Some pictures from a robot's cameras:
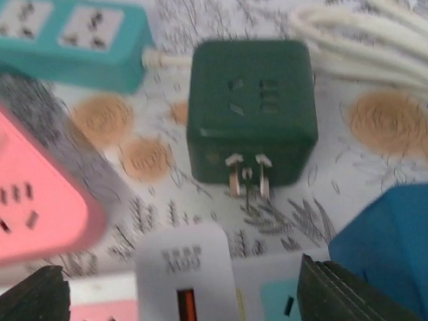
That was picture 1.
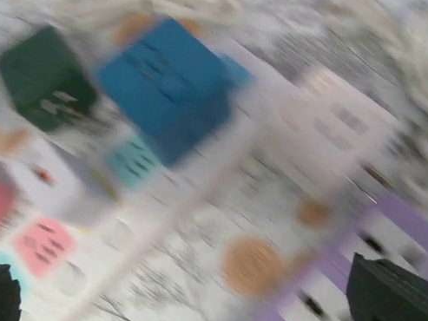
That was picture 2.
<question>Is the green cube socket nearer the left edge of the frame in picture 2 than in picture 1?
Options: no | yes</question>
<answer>yes</answer>
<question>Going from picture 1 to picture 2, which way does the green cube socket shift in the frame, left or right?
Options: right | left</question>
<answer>left</answer>
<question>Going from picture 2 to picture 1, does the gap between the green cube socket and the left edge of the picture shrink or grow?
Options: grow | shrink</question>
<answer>grow</answer>
